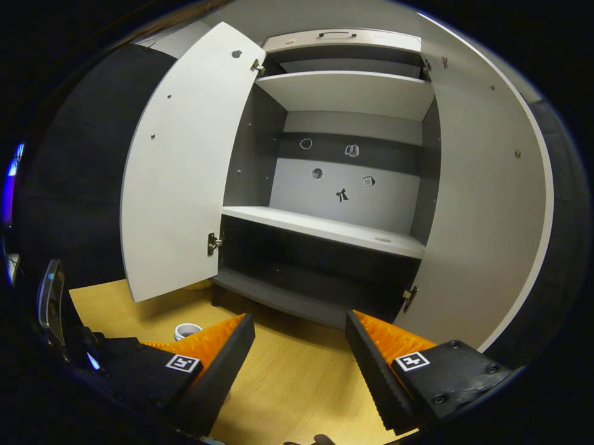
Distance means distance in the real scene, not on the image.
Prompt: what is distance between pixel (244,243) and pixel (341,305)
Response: approximately 346mm

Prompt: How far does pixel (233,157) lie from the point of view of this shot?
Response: approximately 459mm

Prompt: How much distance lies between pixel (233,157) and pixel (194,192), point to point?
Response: approximately 154mm

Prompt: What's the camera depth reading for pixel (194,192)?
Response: approximately 370mm

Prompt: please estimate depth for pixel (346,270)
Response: approximately 612mm

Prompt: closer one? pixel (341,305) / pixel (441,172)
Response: pixel (441,172)

